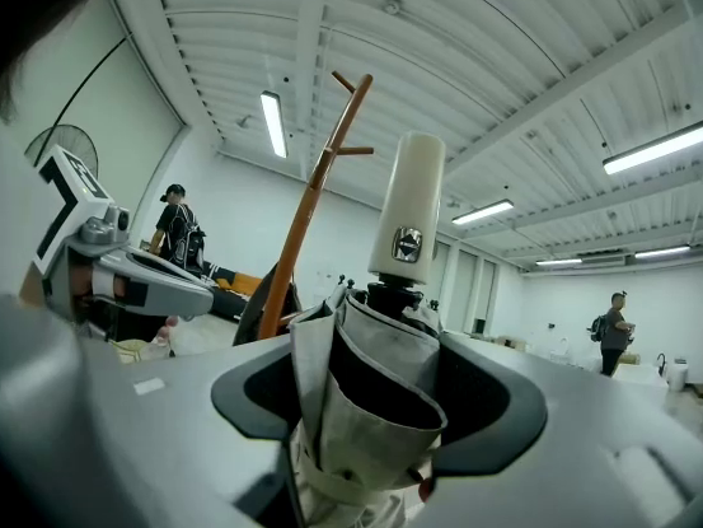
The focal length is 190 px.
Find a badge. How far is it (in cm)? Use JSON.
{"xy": [406, 244], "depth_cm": 10.5}
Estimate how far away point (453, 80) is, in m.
1.25
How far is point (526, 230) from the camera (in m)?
3.09
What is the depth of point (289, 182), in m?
3.39
